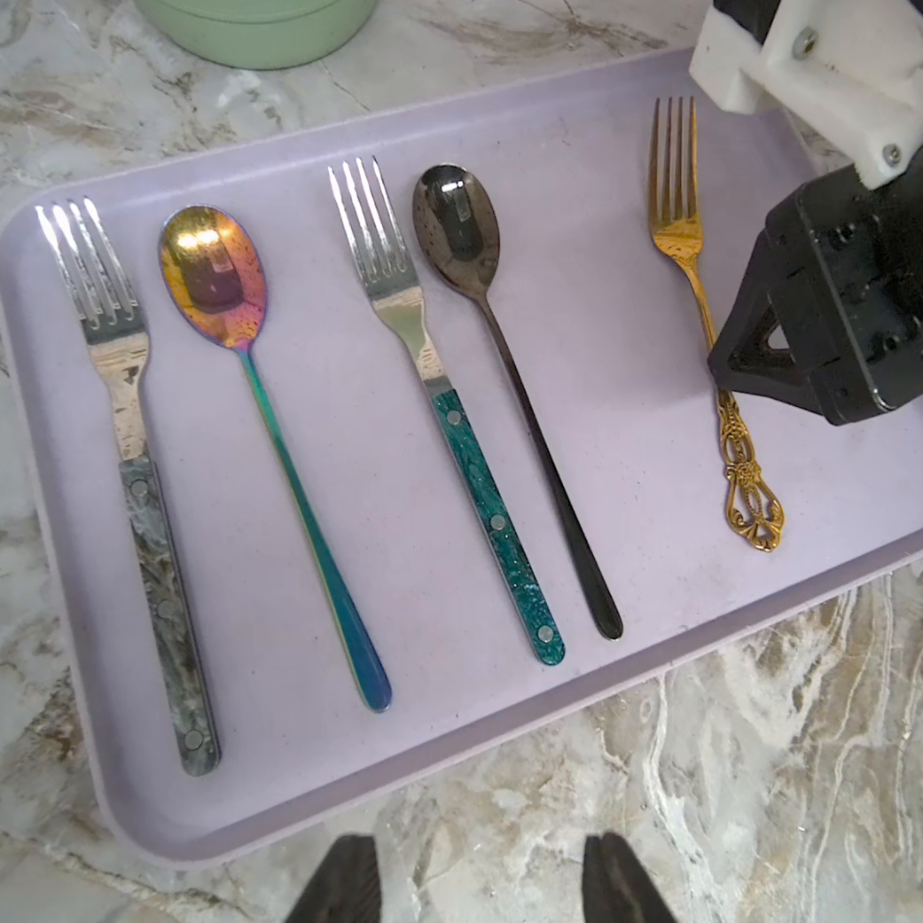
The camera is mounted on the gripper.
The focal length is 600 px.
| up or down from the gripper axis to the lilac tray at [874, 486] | Down |
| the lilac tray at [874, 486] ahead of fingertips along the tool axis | 18.8 centimetres |
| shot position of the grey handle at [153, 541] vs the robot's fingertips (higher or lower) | Higher |
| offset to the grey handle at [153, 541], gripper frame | Left by 12.7 centimetres, down by 2.0 centimetres, forward by 13.5 centimetres |
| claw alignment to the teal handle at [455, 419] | Left by 1.5 centimetres, up by 1.0 centimetres |
